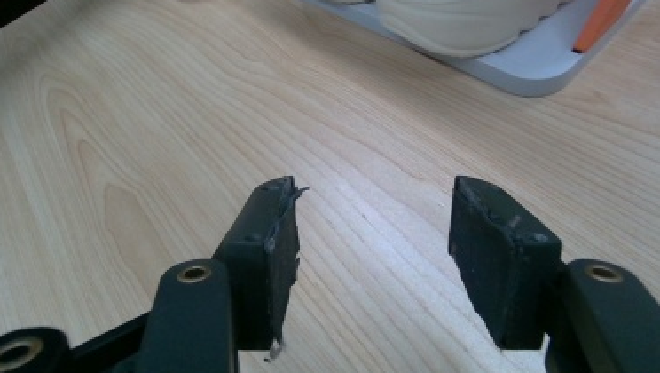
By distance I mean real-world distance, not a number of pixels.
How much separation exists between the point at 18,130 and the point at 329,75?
0.251 m

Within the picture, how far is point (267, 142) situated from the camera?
0.233m

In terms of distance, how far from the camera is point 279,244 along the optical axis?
7.9cm

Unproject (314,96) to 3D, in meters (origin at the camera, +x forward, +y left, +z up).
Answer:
(0.244, 0.009, 0.057)

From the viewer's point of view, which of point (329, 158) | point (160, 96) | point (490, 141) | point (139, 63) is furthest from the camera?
point (139, 63)

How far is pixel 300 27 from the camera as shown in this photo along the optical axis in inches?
11.34

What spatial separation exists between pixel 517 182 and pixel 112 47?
1.130 ft

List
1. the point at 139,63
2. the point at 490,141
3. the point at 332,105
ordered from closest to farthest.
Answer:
the point at 490,141 → the point at 332,105 → the point at 139,63

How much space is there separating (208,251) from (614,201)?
0.193 meters

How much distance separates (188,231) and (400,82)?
149mm

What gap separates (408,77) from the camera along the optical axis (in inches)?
9.17

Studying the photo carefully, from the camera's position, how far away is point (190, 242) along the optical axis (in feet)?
0.684

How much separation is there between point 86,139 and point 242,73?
121 millimetres

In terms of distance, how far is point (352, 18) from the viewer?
274mm

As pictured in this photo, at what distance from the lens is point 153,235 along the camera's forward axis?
0.218 m

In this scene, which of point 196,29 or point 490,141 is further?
point 196,29

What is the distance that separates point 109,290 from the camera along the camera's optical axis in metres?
0.205

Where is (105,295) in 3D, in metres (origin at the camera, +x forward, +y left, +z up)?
(0.204, 0.117, -0.057)

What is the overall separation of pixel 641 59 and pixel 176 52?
0.313 meters

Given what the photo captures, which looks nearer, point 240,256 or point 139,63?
point 240,256

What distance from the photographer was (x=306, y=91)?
0.816ft

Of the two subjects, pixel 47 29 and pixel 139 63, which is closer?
pixel 139 63

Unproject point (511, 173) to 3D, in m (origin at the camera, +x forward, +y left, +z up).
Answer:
(0.182, -0.087, 0.006)
